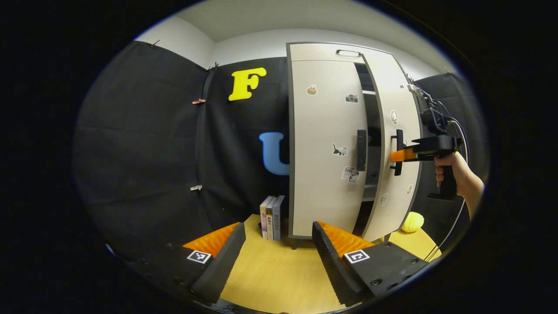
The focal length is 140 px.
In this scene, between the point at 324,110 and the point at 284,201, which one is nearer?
the point at 324,110

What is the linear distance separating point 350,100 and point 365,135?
148 mm

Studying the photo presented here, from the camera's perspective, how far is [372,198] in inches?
16.41

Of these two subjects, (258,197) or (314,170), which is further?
(258,197)

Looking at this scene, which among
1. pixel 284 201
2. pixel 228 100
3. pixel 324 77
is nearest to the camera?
pixel 324 77

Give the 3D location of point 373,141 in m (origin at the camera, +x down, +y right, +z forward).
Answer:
(-0.107, 0.521, 0.635)

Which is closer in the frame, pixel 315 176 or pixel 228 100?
pixel 315 176

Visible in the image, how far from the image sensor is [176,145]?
0.69 m

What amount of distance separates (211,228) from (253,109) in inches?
43.51

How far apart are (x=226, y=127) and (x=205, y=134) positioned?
0.551 feet

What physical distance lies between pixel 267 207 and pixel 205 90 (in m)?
1.02

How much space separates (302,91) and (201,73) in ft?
3.02

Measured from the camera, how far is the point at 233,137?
35.76 inches

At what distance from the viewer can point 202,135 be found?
866mm

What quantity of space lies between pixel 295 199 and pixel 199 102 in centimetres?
94.0

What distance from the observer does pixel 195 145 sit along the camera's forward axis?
0.85 m

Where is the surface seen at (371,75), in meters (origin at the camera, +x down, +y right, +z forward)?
(-0.360, 0.353, 0.348)

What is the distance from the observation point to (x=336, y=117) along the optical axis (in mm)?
413

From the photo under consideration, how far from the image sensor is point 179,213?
2.191 ft

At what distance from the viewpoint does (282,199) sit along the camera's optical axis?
2.277 ft

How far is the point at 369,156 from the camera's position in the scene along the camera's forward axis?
0.65 m

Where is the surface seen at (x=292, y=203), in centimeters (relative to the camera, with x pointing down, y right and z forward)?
(18.6, 5.1, 49.5)

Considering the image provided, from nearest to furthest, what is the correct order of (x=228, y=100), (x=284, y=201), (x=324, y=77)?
(x=324, y=77), (x=284, y=201), (x=228, y=100)
